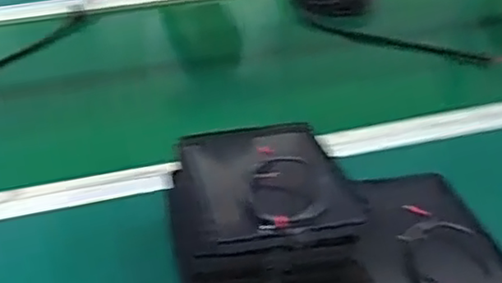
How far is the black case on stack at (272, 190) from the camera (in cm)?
48.4
